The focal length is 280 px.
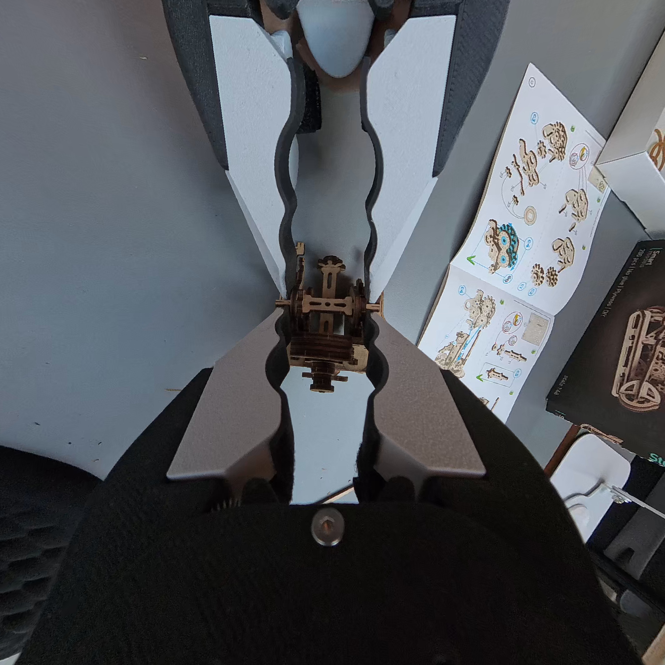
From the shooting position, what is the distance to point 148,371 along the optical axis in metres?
0.169

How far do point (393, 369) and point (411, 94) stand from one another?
88mm

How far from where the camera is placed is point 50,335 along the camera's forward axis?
0.490ft

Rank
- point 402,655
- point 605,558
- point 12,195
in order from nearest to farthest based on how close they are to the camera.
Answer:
1. point 402,655
2. point 12,195
3. point 605,558

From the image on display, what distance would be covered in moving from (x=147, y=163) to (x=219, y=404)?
0.143 metres

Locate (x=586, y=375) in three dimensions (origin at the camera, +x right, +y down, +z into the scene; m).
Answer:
(0.253, 0.043, 0.278)

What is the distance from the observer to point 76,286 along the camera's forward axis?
0.487ft

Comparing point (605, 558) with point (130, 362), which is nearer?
point (130, 362)

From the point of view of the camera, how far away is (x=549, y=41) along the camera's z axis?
20.4 centimetres

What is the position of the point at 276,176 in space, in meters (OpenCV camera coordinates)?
(-0.021, -0.059, 0.106)

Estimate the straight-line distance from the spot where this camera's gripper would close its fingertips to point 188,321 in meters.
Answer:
0.088

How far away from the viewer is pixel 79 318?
0.152 m

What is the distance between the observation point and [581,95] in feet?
0.737

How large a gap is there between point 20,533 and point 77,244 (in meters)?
0.157

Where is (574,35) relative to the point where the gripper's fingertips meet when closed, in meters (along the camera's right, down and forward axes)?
(0.184, -0.210, 0.057)

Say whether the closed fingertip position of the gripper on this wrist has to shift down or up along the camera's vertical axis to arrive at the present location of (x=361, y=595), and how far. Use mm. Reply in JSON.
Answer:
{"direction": "down", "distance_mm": 53}

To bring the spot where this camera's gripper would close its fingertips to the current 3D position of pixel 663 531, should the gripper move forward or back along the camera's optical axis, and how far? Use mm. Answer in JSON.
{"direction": "forward", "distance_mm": 692}

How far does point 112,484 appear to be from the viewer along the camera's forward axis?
0.199 feet

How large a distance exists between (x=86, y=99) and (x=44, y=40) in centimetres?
2.4

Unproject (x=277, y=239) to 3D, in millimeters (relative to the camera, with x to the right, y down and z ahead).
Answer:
(-24, -40, 120)

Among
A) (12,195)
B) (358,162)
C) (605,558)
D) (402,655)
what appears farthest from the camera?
(605,558)

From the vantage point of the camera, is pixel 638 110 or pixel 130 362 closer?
pixel 130 362

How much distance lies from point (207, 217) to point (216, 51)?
0.280 feet

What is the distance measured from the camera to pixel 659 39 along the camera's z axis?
23.6 cm

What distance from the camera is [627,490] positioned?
3.062ft

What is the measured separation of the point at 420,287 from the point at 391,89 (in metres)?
0.145
